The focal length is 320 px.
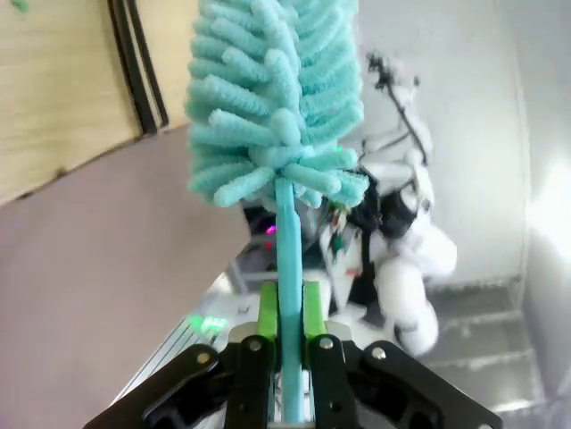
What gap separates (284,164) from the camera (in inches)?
4.91

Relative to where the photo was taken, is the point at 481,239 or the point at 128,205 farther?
the point at 481,239

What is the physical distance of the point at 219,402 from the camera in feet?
0.32

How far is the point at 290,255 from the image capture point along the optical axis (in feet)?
0.42

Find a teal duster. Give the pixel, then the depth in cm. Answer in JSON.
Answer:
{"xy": [272, 98], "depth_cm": 11.7}

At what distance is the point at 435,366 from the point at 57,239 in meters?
3.35

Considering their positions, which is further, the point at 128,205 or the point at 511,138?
the point at 511,138

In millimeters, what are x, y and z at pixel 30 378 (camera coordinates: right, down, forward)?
(-426, 265, 367)

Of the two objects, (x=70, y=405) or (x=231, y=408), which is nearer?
(x=231, y=408)

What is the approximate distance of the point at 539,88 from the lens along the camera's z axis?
201.5 centimetres

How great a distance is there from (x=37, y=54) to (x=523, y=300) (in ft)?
14.25

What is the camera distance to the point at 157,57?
281 mm

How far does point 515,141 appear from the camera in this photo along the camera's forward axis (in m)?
2.62

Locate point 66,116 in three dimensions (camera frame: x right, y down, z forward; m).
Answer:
(-0.165, -0.077, 0.194)

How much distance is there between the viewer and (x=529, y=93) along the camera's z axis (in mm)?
2228

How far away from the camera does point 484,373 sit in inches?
98.29

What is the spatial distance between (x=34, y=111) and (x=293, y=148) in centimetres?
19.1

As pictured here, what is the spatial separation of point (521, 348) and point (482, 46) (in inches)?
119.82
